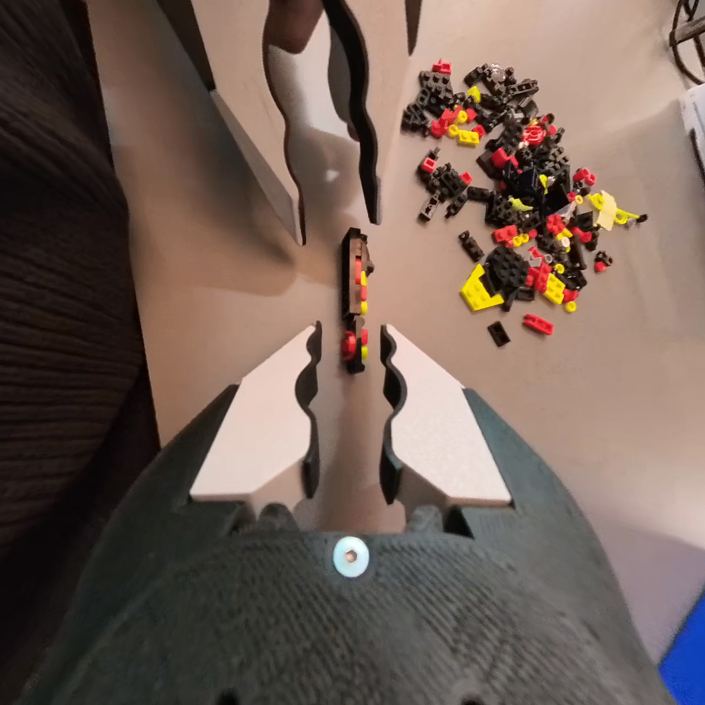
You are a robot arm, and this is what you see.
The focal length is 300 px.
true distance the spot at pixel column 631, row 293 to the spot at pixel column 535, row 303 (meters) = 0.107
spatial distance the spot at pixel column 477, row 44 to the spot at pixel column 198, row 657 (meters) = 0.361
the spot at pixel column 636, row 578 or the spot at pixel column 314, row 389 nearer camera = spot at pixel column 314, row 389
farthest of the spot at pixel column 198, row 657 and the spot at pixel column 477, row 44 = spot at pixel column 477, row 44
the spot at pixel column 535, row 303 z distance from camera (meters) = 0.215
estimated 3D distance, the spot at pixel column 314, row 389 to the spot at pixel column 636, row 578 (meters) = 0.272
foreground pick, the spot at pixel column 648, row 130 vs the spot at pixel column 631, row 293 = spot at pixel column 631, row 293
